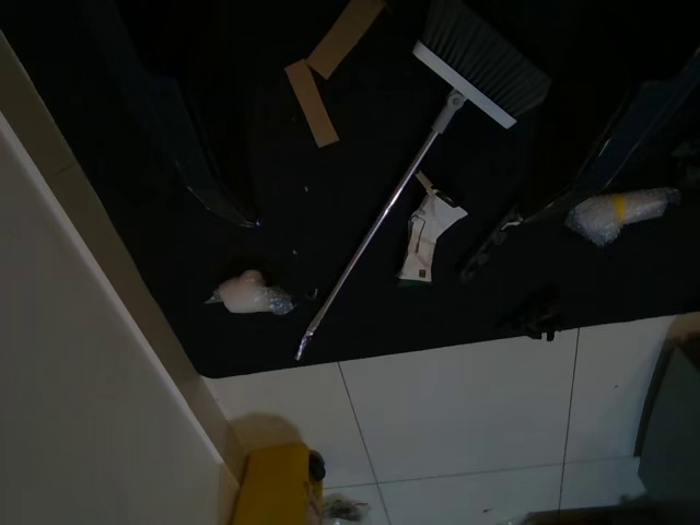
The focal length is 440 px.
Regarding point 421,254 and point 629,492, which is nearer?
point 421,254

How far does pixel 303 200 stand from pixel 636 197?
1.544 ft

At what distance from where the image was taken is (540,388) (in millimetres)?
881

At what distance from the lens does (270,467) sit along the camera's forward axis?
3.145 ft

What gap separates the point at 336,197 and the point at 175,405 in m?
0.504

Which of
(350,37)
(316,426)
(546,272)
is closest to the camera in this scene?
(350,37)

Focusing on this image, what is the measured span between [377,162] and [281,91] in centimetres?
15.9

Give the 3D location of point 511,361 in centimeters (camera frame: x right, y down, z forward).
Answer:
(31.4, 18.5, 84.0)

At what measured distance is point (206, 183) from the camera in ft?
0.277

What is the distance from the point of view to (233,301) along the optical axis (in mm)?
691

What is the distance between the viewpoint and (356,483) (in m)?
1.074

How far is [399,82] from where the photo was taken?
1.825ft

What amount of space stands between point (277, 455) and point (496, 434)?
0.494 metres

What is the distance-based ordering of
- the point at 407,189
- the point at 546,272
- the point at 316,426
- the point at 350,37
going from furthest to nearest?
the point at 316,426, the point at 546,272, the point at 407,189, the point at 350,37

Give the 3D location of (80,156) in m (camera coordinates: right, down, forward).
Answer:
(-0.406, -0.165, 0.647)

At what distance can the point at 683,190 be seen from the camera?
2.071 ft

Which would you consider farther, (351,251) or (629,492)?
(629,492)

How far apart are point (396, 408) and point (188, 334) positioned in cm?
45.1

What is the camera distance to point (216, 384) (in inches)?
35.03

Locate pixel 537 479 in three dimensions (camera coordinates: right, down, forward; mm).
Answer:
(459, 522, 1050)

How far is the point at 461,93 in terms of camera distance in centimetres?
53.8

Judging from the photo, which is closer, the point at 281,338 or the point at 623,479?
the point at 281,338

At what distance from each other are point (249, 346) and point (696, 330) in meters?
0.832
